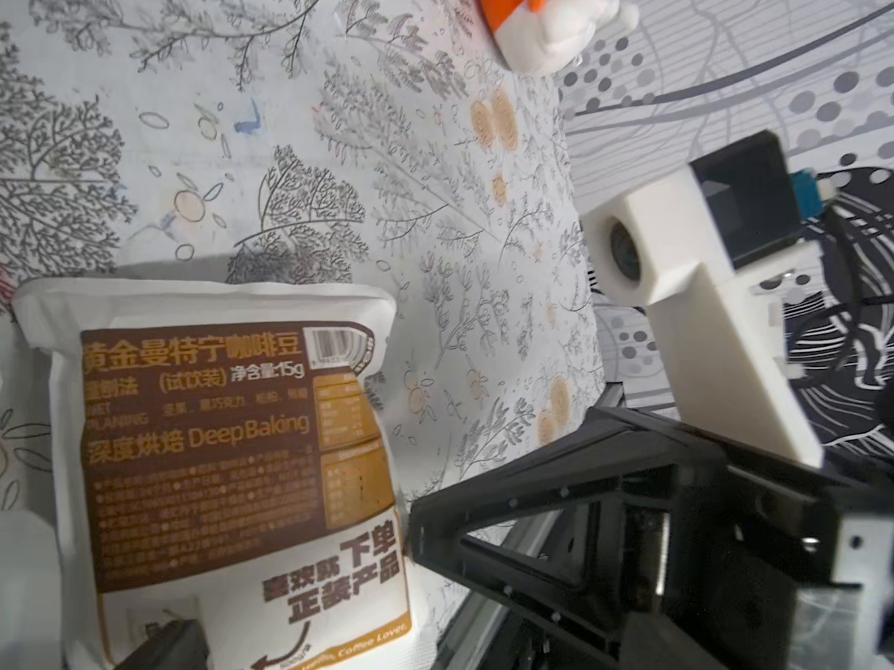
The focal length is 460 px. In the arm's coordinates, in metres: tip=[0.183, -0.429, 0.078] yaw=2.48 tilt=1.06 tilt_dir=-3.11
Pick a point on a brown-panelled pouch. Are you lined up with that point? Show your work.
Brown-panelled pouch: at (236, 461)
Going straight down, the gripper lands at: (293, 600)
Gap right in the image ~ -0.015 m
Gap up in the image ~ 0.034 m
Image right, in the arm's axes = (cos(yaw), sin(yaw)) = (cos(2.48), sin(2.48)) = (-0.789, 0.614)
Image up, in the arm's axes = (-sin(yaw), cos(yaw)) = (-0.614, -0.789)
Move = gap right * image right + gap up * image up = -0.015 * (-0.789, 0.614) + 0.034 * (-0.614, -0.789) = (-0.009, -0.036) m
Target = tip + move = (0.183, -0.429) + (-0.009, -0.036) = (0.174, -0.465) m
Length of the move = sqrt((-0.009)**2 + (-0.036)**2) = 0.037 m
Lined up (within 0.02 m)? 0.037 >= 0.02, so no
